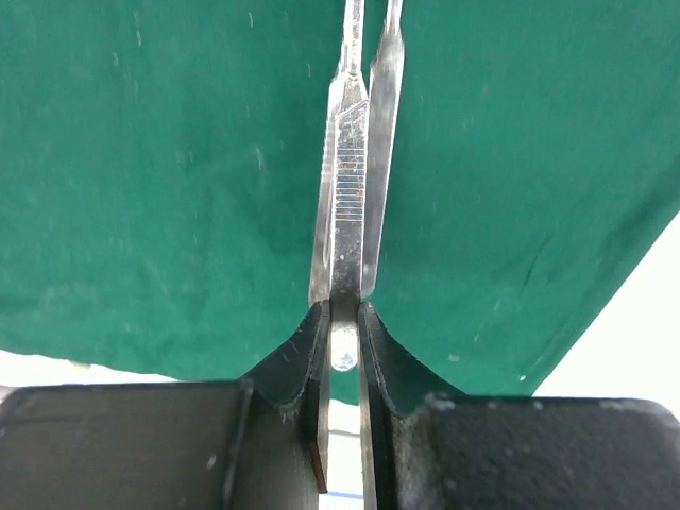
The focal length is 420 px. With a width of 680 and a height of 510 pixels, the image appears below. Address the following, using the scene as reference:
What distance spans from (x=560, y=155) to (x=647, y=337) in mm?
112

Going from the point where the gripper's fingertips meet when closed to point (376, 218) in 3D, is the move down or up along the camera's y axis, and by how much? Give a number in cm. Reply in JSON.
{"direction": "up", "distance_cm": 3.4}

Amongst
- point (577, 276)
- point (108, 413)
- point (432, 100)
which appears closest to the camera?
point (108, 413)

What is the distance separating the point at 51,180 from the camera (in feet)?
0.501

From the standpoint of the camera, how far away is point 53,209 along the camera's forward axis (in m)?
0.161

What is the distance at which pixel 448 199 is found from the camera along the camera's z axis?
15.0cm

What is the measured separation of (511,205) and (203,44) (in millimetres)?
114

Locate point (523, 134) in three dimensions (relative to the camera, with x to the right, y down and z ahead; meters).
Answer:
(0.056, -0.041, 0.134)

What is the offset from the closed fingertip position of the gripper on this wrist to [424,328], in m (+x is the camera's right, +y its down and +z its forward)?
(0.036, 0.013, 0.041)

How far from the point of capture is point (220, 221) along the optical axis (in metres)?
0.161

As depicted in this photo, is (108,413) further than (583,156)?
No

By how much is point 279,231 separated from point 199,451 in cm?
13.5

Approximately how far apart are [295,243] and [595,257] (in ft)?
0.383

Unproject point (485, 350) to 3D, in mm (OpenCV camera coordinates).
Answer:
(64, 42, 197)

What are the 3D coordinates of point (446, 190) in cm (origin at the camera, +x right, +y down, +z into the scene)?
(3.5, -2.5, 14.8)

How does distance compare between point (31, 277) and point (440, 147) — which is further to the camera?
point (31, 277)

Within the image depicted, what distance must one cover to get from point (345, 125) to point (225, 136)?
0.134ft

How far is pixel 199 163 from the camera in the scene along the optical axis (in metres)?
0.146

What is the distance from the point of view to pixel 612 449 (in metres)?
0.031

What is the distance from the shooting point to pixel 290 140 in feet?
0.456

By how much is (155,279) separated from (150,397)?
6.37 inches

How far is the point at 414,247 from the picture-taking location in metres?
0.163

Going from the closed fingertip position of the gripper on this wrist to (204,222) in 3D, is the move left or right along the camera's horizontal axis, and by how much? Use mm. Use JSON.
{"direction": "left", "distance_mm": 54}

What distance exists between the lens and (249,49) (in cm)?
12.2

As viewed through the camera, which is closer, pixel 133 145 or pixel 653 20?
pixel 653 20

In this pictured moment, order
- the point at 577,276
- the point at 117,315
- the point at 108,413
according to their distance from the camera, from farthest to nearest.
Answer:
the point at 117,315 → the point at 577,276 → the point at 108,413

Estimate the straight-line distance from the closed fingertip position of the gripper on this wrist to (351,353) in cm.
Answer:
1.5
